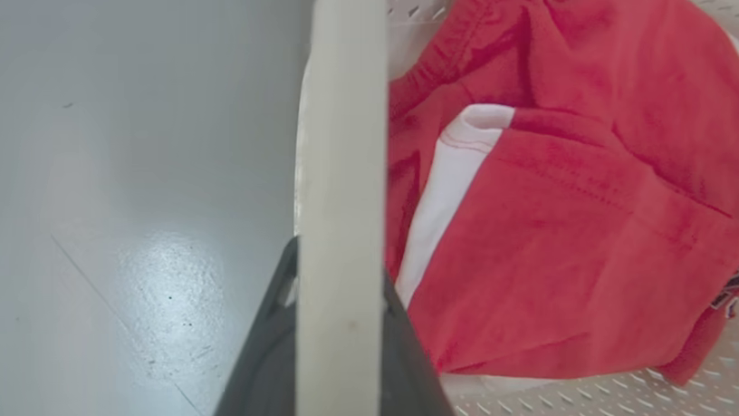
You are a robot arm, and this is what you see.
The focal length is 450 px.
### From where this photo was taken, how far away is the spot at pixel (164, 80)?
a) 112.7 centimeters
b) 34.4 centimeters
c) 19.0 centimeters
d) 62.2 centimeters
c)

### From where this photo was taken, how far away is the spot at pixel (543, 45)?
a) 16.4 centimeters
b) 31.3 centimeters
a)

### From where this photo was taken, how far away is the spot at pixel (284, 53)?
a) 37.7 centimeters
b) 19.4 centimeters
b)

